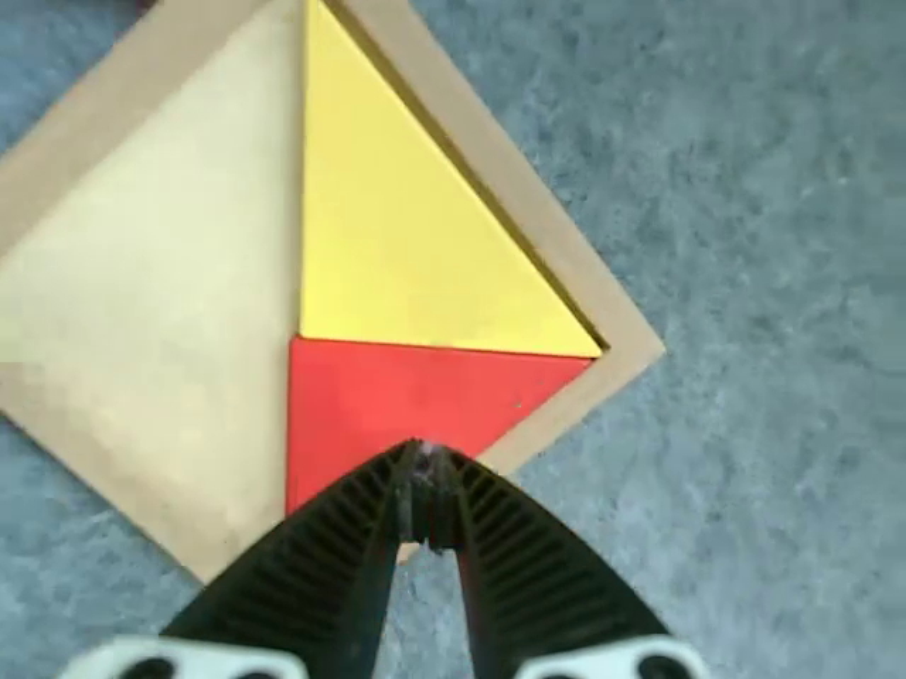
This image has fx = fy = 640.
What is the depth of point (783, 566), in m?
0.18
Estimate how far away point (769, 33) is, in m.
0.14
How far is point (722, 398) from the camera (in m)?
0.16
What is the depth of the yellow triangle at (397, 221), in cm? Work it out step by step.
True size ≈ 4.2 cm
Opposite edges: (302, 297), (458, 173)
Size in the image = √((458 - 302)² + (297 - 173)²) = 199 px
Depth = focal length · true size / size in the image = 640 · 4.2 / 199 = 13.5 cm
